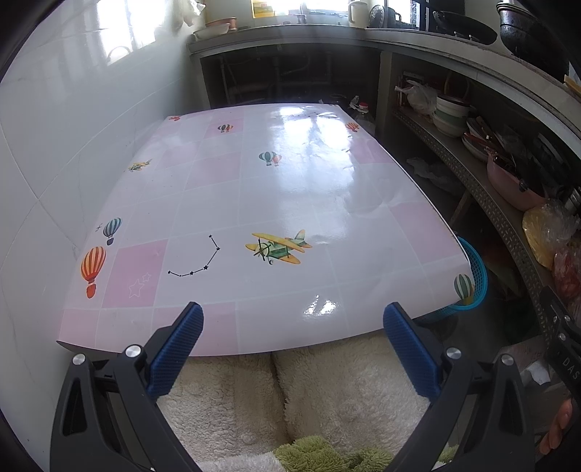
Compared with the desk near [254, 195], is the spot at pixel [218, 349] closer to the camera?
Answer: yep
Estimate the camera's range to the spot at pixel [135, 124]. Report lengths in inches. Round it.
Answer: about 18 in
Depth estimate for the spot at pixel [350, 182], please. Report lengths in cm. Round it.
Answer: about 30 cm
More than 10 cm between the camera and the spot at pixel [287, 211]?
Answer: yep
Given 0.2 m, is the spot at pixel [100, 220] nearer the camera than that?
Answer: nope
